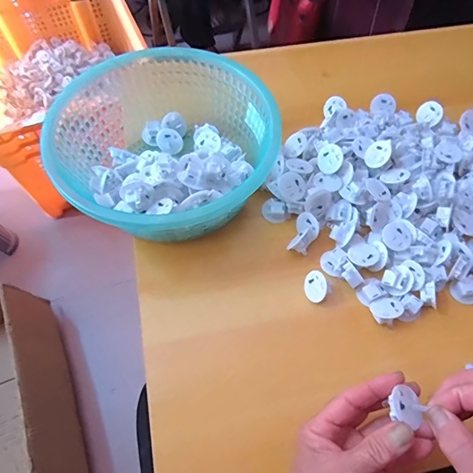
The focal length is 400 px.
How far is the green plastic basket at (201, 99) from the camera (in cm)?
45.8
